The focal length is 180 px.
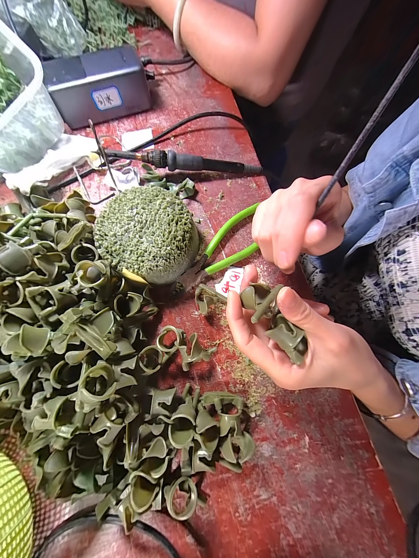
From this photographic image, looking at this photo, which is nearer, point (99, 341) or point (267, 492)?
point (99, 341)

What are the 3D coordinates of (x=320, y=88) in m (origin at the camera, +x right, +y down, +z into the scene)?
(0.265, -0.458, 0.432)

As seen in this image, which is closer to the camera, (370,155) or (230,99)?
(370,155)

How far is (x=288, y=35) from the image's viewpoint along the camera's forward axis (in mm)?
239

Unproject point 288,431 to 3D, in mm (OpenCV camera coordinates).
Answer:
(79, 151, 179)

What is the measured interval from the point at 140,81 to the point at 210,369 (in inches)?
15.39

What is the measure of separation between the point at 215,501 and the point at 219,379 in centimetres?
10.0

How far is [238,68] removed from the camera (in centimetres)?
27.1

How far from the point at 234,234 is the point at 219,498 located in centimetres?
26.8

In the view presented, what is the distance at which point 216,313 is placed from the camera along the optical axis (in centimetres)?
20.8

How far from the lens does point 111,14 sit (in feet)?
1.047

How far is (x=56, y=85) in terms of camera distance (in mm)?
229

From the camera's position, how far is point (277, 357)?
0.450 feet

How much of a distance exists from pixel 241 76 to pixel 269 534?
548 millimetres

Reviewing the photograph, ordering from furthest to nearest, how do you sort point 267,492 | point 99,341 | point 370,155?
point 370,155
point 267,492
point 99,341

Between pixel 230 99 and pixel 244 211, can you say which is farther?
pixel 230 99

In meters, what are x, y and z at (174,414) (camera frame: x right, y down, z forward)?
(-0.032, 0.122, 0.163)

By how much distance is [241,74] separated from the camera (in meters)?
0.274

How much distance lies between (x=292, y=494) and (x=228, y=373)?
0.115 meters

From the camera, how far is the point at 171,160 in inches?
8.98

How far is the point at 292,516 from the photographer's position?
0.531 feet

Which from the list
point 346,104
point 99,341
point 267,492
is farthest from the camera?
point 346,104

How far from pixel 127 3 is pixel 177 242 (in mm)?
456
